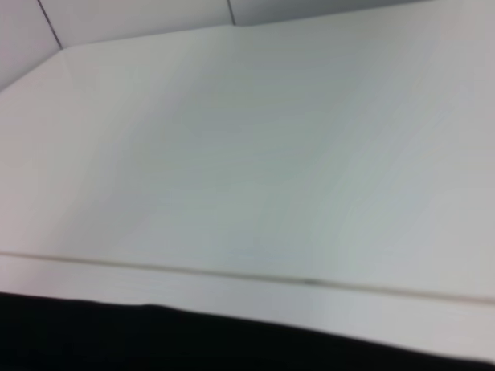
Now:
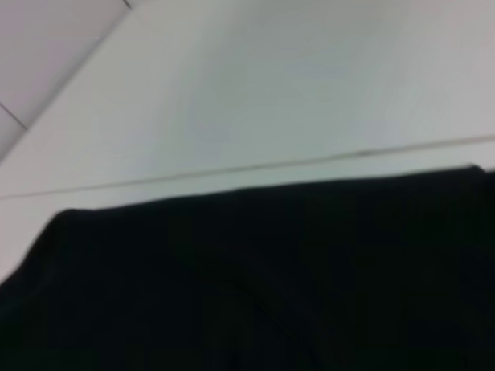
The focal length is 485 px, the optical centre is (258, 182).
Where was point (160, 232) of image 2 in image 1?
[44, 335]
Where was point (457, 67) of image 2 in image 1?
[422, 202]
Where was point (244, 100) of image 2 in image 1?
[181, 183]
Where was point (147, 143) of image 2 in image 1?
[52, 208]
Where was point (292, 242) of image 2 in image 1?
out of view
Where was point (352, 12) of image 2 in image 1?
[309, 115]
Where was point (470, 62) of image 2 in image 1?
[436, 199]
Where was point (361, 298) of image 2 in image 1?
out of view
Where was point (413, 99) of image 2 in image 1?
[374, 227]
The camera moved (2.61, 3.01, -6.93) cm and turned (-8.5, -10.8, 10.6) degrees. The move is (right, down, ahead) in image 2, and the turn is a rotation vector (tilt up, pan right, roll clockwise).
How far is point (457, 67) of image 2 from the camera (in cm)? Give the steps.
In image 1: (422, 202)
Lens distortion: small
Without the rotation = (422, 202) rotated by (8.5, 10.8, -10.6) degrees = (528, 86)
Disparity in x = 528 - 457 = 71 px
Pixels from centre = 528 - 258 = 270 px
Depth = (focal length × move right - pixels from centre × move ahead) / disparity = (485 × 2.61 - 270 × (-6.93)) / 71 = (1265.85 - (-1871.1)) / 71 = 3136.95 / 71 = 44.2 cm
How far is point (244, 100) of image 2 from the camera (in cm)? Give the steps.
In image 1: (181, 183)
Lens distortion: small
Without the rotation = (181, 183) rotated by (8.5, 10.8, -10.6) degrees = (267, 117)
Disparity in x = 267 - 244 = 23 px
Pixels from centre = 267 - 258 = 9 px
Depth = (focal length × move right - pixels from centre × move ahead) / disparity = (485 × 2.61 - 9 × (-6.93)) / 23 = (1265.85 - (-62.37)) / 23 = 1328.22 / 23 = 57.7 cm
